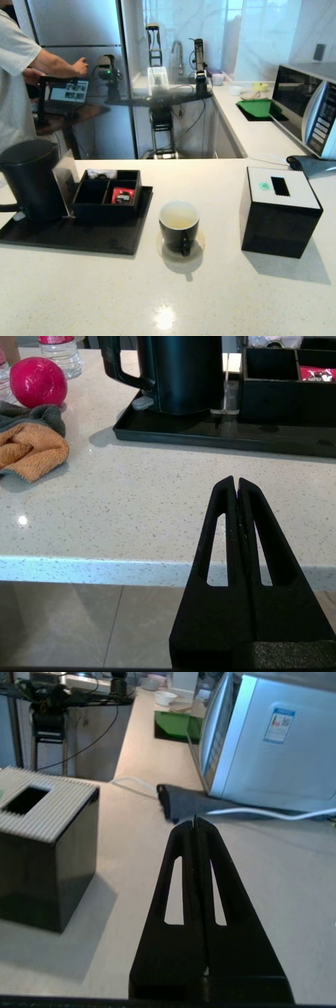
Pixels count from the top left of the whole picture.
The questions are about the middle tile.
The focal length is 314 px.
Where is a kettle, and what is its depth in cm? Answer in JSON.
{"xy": [184, 370], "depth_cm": 44.0}
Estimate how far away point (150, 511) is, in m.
0.339
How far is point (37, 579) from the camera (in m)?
0.311
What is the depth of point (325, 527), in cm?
32.6
